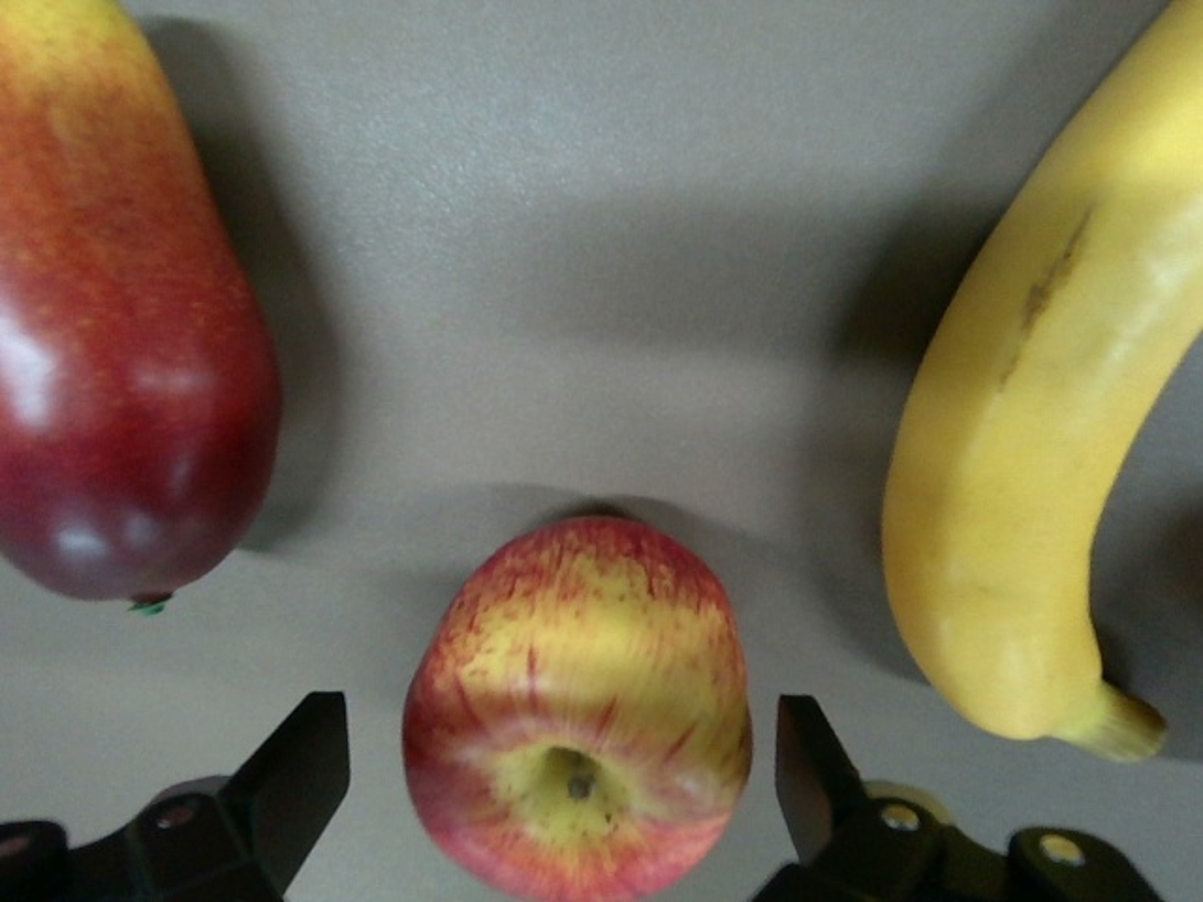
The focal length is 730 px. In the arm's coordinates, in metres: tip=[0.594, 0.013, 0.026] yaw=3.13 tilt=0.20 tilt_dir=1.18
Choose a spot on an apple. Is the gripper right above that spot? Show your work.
Apple: pixel (578, 707)
Going straight down, the gripper lands at: (561, 734)
Gap right in the image ≈ 0.009 m
Gap up in the image ≈ 0.030 m
Image right, in the arm's axes = (cos(yaw), sin(yaw)) = (cos(3.13), sin(3.13)) = (-1.000, 0.012)
Image up, in the arm's axes = (-sin(yaw), cos(yaw)) = (-0.012, -1.000)
Move = gap right × image right + gap up × image up = 0.009 × (-1.000, 0.012) + 0.030 × (-0.012, -1.000) = (-0.009, -0.030) m
New position = tip + move = (0.594, 0.013) + (-0.009, -0.030) = (0.585, -0.017) m
Distance to move = √((-0.009)² + (-0.030)²) = 0.031 m
Lined up (within 0.02 m)? 0.031 ≥ 0.02, so no
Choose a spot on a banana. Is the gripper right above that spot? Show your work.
Banana: pixel (1036, 412)
Going straight down, the gripper lands at: (561, 734)
Gap right in the image ≈ 0.089 m
Gap up in the image ≈ 0.076 m
Image right, in the arm's axes = (cos(yaw), sin(yaw)) = (cos(3.13), sin(3.13)) = (-1.000, 0.012)
Image up, in the arm's axes = (-sin(yaw), cos(yaw)) = (-0.012, -1.000)
Move = gap right × image right + gap up × image up = 0.089 × (-1.000, 0.012) + 0.076 × (-0.012, -1.000) = (-0.090, -0.075) m
New position = tip + move = (0.594, 0.013) + (-0.090, -0.075) = (0.504, -0.062) m
Distance to move = √((-0.090)² + (-0.075)²) = 0.117 m
Lined up (within 0.02 m)? 0.117 ≥ 0.02, so no
